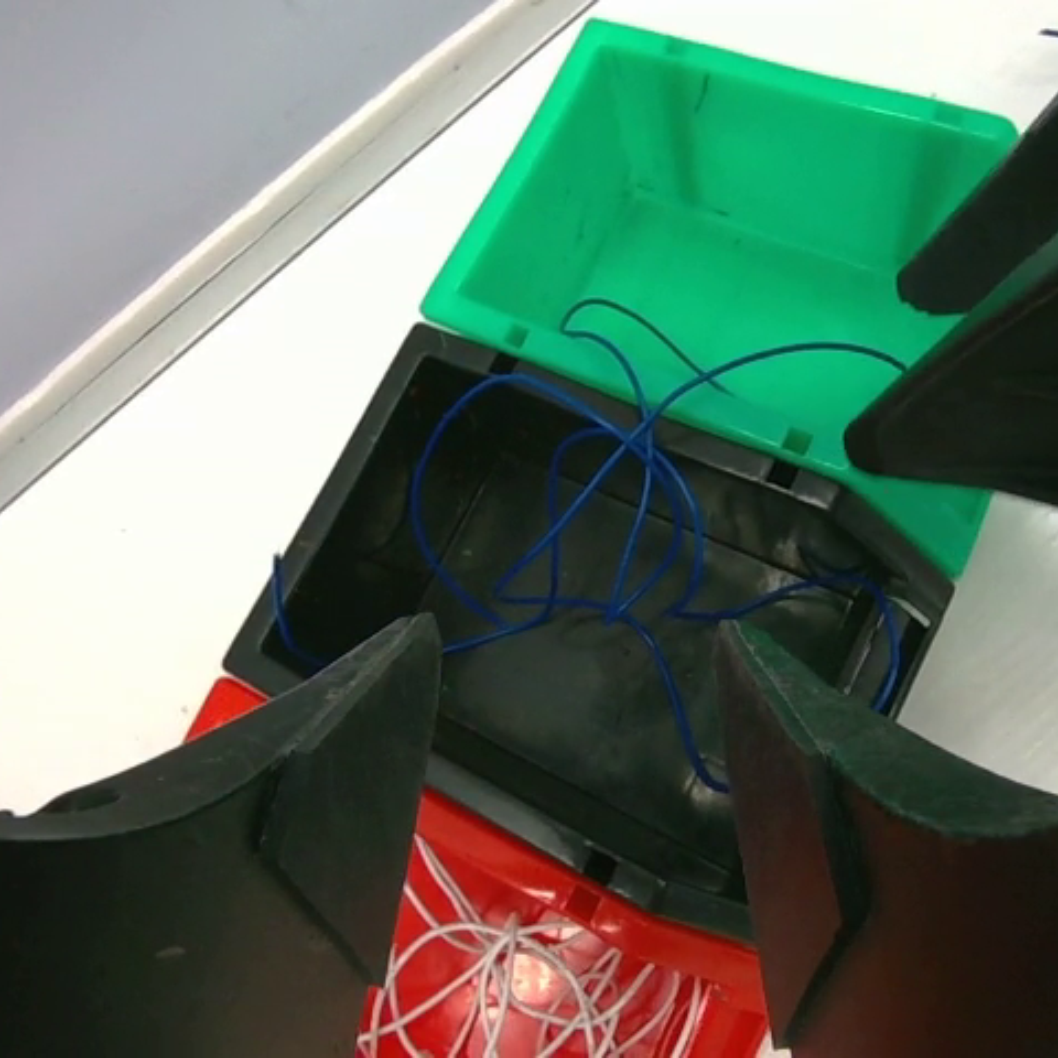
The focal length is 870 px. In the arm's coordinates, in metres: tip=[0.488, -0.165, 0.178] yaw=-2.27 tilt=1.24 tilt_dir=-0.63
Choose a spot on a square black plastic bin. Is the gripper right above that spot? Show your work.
Square black plastic bin: at (554, 737)
Spot straight below the gripper: (686, 736)
Offset right in the picture ≈ -0.047 m
Offset up in the picture ≈ 0.001 m
Picture right, in the arm's axes = (cos(yaw), sin(yaw)) = (cos(-2.27), sin(-2.27)) = (-0.644, -0.765)
Picture up, in the arm's axes = (-sin(yaw), cos(yaw)) = (0.765, -0.644)
Move = offset right × picture right + offset up × picture up = -0.047 × (-0.644, -0.765) + 0.001 × (0.765, -0.644) = (0.031, 0.035) m
Target = tip + move = (0.488, -0.165) + (0.031, 0.035) = (0.519, -0.130) m
Length of the move = √(0.031² + 0.035²) = 0.047 m
Lined up (within 0.02 m)? 0.047 ≥ 0.02, so no
